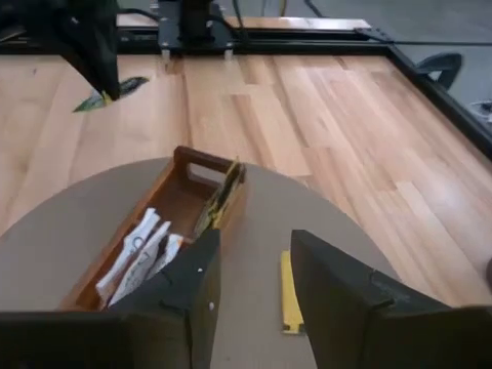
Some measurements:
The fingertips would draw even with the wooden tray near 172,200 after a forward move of 187 mm.
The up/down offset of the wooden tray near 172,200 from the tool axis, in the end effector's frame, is 64 mm down.
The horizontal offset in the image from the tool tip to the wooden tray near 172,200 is 63 mm left.
